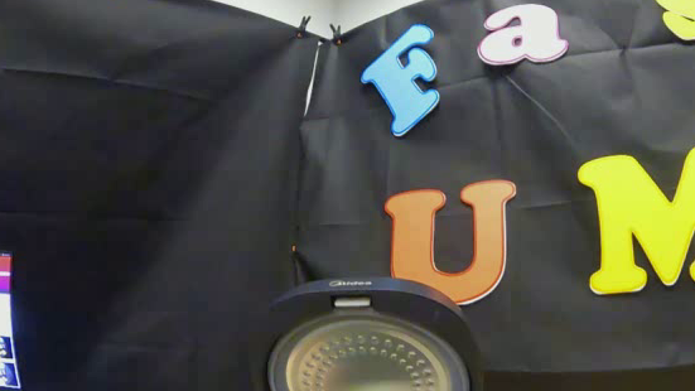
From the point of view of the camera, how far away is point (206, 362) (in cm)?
84.3

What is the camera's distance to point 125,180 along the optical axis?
0.842 m

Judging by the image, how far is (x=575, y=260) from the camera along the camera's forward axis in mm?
641

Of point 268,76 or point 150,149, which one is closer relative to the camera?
point 150,149

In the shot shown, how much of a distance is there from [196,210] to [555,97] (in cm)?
86.9

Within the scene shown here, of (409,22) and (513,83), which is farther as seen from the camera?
(409,22)

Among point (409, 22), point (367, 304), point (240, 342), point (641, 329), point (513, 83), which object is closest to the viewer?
point (367, 304)

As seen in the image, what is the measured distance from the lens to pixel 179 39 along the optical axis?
0.963m

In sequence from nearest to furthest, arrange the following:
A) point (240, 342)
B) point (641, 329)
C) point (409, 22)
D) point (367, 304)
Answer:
point (367, 304) < point (641, 329) < point (240, 342) < point (409, 22)

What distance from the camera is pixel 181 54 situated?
965 mm

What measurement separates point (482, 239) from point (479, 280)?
0.098m

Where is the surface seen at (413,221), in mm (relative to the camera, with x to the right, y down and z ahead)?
(149, 67, 903)

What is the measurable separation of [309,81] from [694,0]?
110.6 cm

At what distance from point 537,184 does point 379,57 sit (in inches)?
25.57

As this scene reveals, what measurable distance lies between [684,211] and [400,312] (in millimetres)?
583

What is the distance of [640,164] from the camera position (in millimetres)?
586

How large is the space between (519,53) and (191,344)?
108.5cm

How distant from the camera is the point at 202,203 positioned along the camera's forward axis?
956 millimetres

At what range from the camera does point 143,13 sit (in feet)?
2.930

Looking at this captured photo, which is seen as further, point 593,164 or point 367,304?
point 593,164

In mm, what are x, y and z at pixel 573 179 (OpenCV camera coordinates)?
(427, -45, 679)

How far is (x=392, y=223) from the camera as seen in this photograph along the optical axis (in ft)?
3.069

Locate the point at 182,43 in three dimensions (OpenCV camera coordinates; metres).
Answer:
(-0.470, -0.479, 0.970)
